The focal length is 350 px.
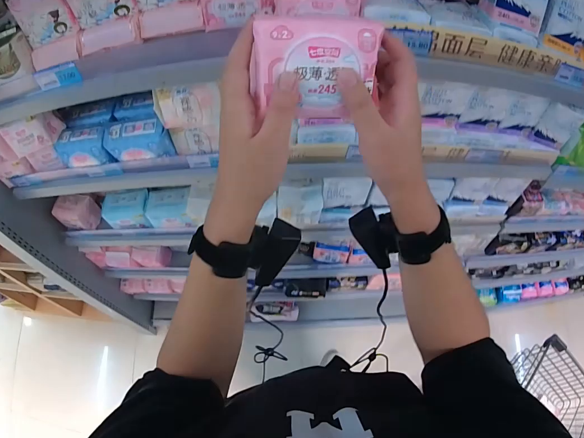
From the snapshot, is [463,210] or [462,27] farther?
[463,210]

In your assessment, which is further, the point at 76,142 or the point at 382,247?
the point at 76,142

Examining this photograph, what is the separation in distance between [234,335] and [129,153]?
35.7cm

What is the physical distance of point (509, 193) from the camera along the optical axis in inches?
27.57

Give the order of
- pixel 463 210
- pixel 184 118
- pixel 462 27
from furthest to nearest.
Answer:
pixel 463 210 > pixel 184 118 > pixel 462 27

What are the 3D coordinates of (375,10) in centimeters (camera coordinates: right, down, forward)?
(11.1, -26.3, 37.1)

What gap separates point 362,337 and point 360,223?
1.175 metres

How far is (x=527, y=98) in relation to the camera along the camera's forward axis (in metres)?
0.468

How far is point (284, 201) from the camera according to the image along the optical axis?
2.269 feet

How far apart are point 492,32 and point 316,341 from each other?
1313mm

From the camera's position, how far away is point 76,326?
2.349m

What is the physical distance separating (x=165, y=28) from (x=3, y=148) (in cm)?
38.0

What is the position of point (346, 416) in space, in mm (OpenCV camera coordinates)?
(58, 196, 301)

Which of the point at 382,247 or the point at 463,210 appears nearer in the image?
the point at 382,247

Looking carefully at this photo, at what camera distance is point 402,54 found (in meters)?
0.260

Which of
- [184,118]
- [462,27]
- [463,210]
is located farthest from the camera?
[463,210]

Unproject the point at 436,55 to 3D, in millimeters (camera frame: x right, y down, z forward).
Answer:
(196, -217, 394)

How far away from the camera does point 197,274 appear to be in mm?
312

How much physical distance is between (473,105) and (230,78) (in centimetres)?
43.6

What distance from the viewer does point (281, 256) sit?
0.338 meters

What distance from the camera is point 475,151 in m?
0.566

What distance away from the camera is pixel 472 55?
0.386 meters

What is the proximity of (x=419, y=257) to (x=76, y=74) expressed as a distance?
488 mm
